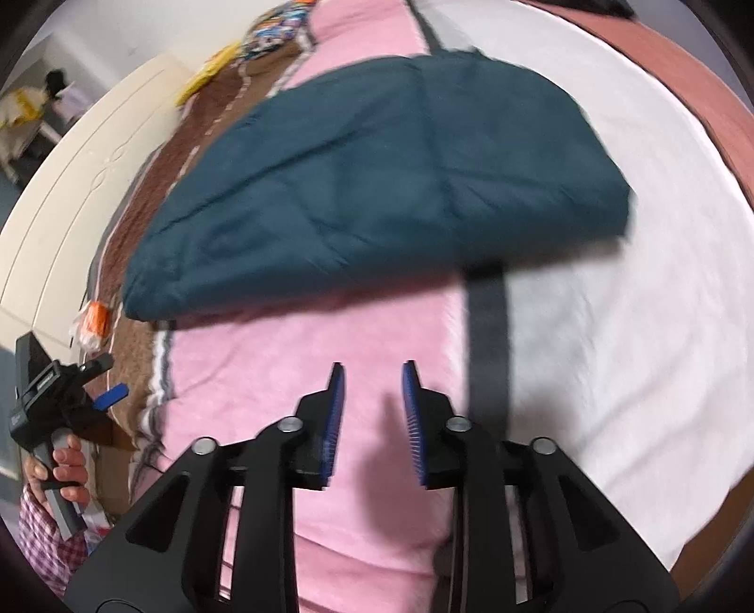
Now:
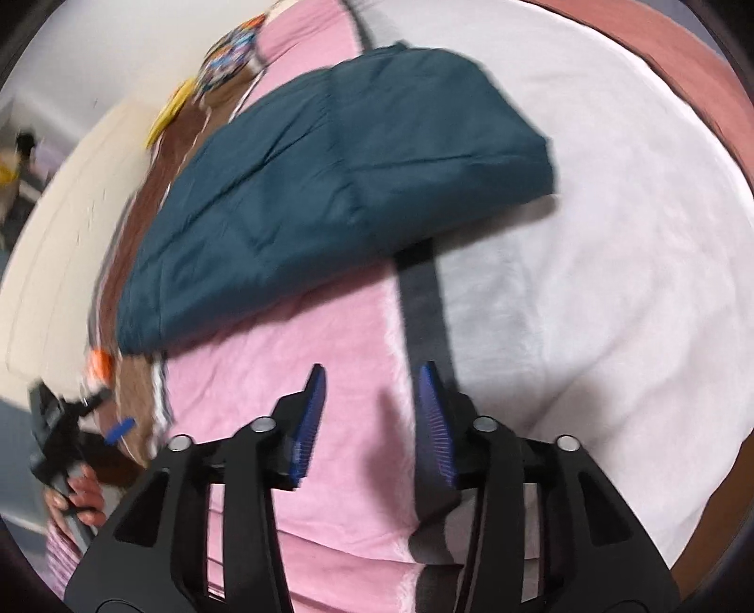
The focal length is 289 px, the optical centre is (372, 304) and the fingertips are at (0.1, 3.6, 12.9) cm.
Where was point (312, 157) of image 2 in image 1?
[399, 147]
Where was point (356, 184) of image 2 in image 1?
[450, 187]
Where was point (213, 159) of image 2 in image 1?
[268, 127]
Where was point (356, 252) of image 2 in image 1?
[436, 258]
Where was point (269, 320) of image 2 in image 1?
[310, 310]
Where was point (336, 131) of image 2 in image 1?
[428, 127]
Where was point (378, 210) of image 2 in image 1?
[472, 220]
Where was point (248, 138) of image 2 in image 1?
[314, 112]
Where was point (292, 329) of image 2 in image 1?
[338, 324]
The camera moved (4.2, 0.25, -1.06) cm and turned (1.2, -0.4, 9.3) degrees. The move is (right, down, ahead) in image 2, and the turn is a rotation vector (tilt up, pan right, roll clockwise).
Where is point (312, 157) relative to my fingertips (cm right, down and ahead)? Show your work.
Same point in image 1: (399, 147)
Lens distortion: too large to triangulate
Estimated depth ≈ 16.8 cm
Right of the camera ≈ -3.9 cm
Down from the camera ≈ -9.6 cm
Offset = (right, down, depth) − fingertips = (-3.9, -9.6, 16.8) − (0.1, 3.6, 12.9) = (-4.0, -13.2, 3.9) cm
Would closing now pinch that exact spot? no
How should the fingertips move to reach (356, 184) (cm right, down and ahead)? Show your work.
Same point in image 1: (450, 187)
Lens distortion: too large to triangulate
Estimated depth ≈ 15.6 cm
Right of the camera ≈ -0.9 cm
Down from the camera ≈ -6.9 cm
Offset = (right, down, depth) − fingertips = (-0.9, -6.9, 15.6) − (0.1, 3.6, 12.9) = (-1.0, -10.5, 2.7) cm
Would closing now pinch that exact spot? no
